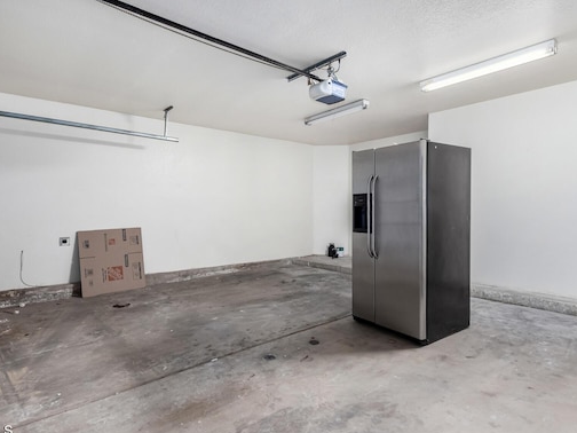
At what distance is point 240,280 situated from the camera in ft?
20.1

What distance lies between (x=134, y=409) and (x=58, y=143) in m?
4.39

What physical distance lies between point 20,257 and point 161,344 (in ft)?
9.83

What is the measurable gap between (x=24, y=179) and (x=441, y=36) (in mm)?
5608

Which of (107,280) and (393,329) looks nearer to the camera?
(393,329)

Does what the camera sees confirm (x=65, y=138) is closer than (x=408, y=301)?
No

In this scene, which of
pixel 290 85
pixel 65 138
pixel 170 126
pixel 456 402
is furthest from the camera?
pixel 170 126

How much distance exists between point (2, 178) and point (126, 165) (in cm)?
159

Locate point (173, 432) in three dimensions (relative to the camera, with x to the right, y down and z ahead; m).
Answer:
(-0.69, 1.30, 2.03)

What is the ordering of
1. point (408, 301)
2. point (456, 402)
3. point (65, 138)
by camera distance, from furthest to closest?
point (65, 138) > point (408, 301) > point (456, 402)

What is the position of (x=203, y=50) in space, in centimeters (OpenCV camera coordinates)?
(-84, -164, 322)

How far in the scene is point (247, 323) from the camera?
3.85 metres

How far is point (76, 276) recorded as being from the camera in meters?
5.20

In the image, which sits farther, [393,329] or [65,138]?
[65,138]

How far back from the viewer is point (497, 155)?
15.5 feet

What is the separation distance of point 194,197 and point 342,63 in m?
3.94

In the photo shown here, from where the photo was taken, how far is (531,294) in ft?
14.1

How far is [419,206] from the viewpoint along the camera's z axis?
3159 millimetres

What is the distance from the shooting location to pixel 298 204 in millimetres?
7913

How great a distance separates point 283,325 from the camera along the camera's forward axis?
376 cm

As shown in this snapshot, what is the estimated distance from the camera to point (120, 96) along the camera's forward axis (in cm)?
466

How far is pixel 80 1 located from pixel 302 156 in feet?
19.3

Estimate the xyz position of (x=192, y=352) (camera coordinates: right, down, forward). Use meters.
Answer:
(-0.89, 1.26, 3.11)
